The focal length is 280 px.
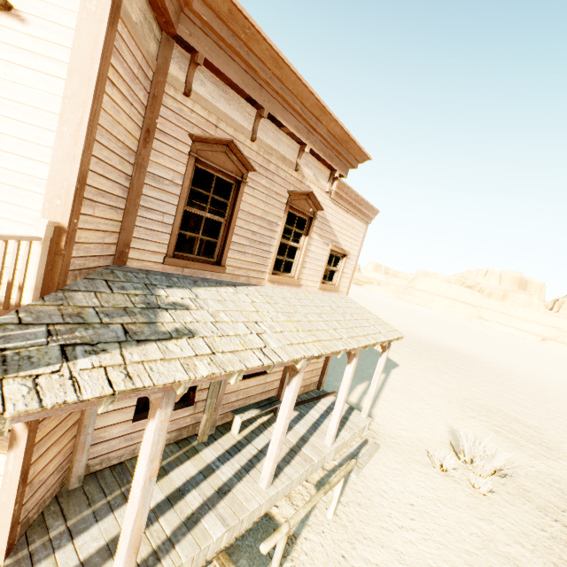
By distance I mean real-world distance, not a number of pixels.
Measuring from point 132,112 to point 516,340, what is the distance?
8268 cm

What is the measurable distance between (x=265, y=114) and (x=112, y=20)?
277cm

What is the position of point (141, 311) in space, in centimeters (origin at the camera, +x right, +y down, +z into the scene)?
(-172, 34, 342)

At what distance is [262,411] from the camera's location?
7.12 m

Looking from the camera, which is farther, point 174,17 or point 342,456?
point 342,456

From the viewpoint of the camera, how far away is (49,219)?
9.42 feet

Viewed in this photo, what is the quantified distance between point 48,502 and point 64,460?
1.82 feet

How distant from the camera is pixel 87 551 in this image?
366 centimetres

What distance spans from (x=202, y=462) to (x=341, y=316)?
176 inches

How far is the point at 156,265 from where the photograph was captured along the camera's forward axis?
461cm

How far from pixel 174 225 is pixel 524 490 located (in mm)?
11880

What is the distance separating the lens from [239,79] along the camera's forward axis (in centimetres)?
459

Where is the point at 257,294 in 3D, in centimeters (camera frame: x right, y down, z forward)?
(-55, 23, 593)

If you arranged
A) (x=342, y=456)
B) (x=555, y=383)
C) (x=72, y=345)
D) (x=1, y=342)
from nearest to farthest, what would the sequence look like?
(x=1, y=342) < (x=72, y=345) < (x=342, y=456) < (x=555, y=383)

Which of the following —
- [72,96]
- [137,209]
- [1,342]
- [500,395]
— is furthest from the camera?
[500,395]

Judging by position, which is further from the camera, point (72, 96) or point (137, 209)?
point (137, 209)

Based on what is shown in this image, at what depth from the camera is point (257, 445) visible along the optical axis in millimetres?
6496

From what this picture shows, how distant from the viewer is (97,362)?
8.02ft

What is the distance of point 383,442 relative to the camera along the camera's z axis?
28.9 ft

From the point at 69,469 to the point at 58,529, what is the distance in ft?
2.55

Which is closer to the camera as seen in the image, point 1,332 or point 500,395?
point 1,332

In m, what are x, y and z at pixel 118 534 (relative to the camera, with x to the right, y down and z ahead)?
(-2.30, 3.50, 3.95)

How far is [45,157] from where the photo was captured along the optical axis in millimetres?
2846
